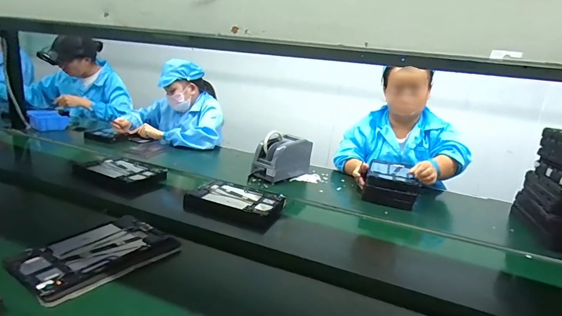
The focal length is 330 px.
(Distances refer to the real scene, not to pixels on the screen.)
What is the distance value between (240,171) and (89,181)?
61.0 centimetres

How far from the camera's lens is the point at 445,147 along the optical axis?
3.602 ft

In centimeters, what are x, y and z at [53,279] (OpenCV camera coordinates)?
(-37.7, 20.1, 54.7)

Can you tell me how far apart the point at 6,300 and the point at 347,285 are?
56.3 cm

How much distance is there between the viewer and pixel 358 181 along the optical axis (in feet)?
3.600

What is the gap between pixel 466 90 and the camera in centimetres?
185.7

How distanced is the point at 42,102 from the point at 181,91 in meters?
1.200

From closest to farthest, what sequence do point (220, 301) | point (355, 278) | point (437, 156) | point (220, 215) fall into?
point (355, 278) → point (220, 301) → point (220, 215) → point (437, 156)

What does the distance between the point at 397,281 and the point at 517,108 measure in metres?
1.174

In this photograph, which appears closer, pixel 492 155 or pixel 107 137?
pixel 107 137

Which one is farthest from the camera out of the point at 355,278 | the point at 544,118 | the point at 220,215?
the point at 544,118

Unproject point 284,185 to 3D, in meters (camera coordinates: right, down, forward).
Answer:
(0.012, 0.094, 1.111)

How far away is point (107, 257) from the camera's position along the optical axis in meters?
0.617

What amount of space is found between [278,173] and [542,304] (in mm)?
875

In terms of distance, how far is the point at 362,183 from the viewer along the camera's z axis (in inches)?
42.68

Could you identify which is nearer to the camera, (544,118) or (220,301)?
(220,301)

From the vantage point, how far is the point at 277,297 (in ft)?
2.658

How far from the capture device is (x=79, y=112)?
1.913 meters

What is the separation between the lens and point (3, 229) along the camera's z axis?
90.1 cm

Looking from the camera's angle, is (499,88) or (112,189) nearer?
(112,189)

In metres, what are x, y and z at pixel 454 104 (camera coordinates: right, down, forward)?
(0.993, -0.307, 1.896)

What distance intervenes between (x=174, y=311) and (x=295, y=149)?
70.6 centimetres

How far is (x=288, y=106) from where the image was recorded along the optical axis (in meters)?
2.338
